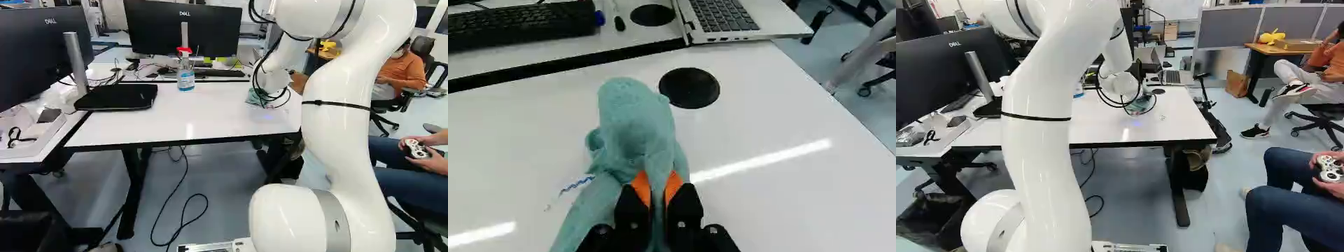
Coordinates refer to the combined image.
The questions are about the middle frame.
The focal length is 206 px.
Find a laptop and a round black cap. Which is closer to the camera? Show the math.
Laptop: at (721, 5), depth ≈ 40.9 cm
Round black cap: at (690, 87), depth ≈ 30.2 cm
Compare the depths: 30.2 < 40.9
Closer to the camera: round black cap
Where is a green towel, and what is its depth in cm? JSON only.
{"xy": [635, 123], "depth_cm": 15.3}
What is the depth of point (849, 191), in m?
0.21
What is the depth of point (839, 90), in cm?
141.6
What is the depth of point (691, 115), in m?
0.27
